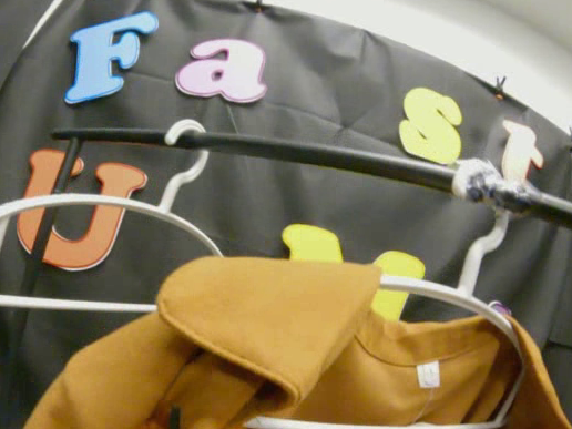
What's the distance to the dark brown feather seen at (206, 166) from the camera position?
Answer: Dark brown feather not found
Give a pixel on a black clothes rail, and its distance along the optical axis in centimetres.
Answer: (327, 161), 23.2 cm
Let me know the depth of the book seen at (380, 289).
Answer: No book in this image
